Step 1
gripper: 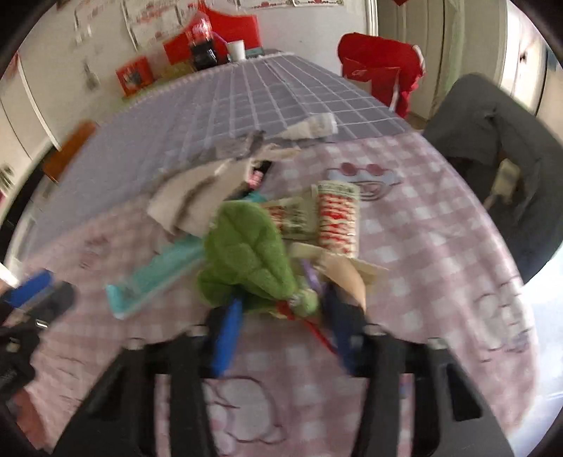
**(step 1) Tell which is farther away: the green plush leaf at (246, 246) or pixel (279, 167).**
Pixel (279, 167).

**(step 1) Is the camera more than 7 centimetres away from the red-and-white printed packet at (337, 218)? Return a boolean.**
True

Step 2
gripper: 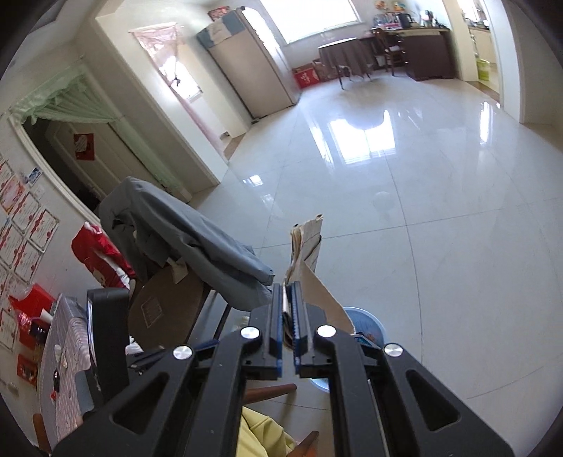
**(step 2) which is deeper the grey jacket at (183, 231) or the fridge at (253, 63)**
The fridge.

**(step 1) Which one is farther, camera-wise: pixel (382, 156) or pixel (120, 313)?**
Pixel (382, 156).

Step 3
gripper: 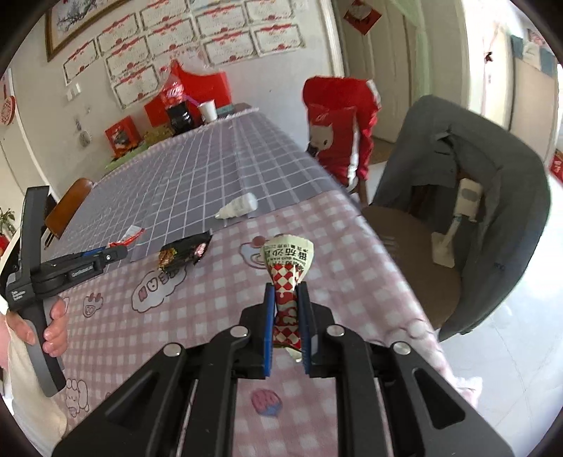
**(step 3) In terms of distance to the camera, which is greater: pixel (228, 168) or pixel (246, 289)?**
Pixel (228, 168).

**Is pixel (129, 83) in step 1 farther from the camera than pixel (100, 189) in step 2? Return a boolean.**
False

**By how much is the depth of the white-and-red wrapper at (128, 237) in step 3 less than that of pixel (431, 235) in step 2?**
54.5 centimetres.

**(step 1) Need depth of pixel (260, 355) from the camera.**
About 11.2 centimetres.

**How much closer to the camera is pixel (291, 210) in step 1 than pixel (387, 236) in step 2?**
74.1 centimetres.

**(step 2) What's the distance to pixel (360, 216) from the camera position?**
About 104.2 centimetres.

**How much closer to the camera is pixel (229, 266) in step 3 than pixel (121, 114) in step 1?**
30.3 centimetres.

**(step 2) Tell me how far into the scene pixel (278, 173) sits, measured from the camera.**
About 165.2 centimetres.

